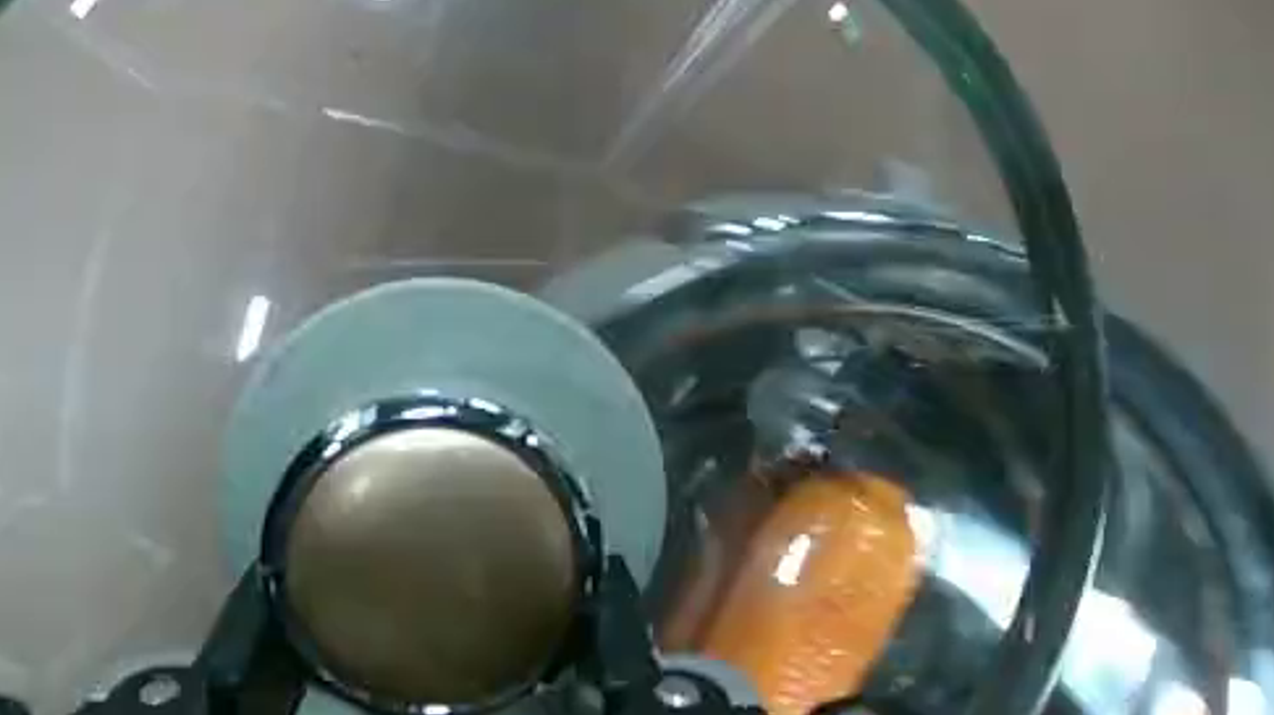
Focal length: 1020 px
Question: Which image half, right or left, should the arm drop a lid in so it is on the other side from the round metal knob? Answer in JSON.
Answer: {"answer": "right"}

Question: Would a gripper entering from the right border of the photo reach the round metal knob sooner than one entering from the left border? Answer in JSON.
Answer: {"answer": "no"}

Question: If the gripper is at the image centre, which way, left or right, must it move in the image to get away from the lid? Answer in JSON.
Answer: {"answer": "right"}

Question: For a person standing where the camera is and facing the same way, which hand, right or left, is nearer to the lid? Answer in JSON.
Answer: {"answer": "left"}

Question: If the camera moved only as far as the round metal knob is away, would it still fall short of the lid? Answer in JSON.
Answer: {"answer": "yes"}

Question: If the lid were picked up and set down right beside the round metal knob, would it have moved mostly away from the camera or toward the camera? Answer in JSON.
Answer: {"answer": "toward the camera"}

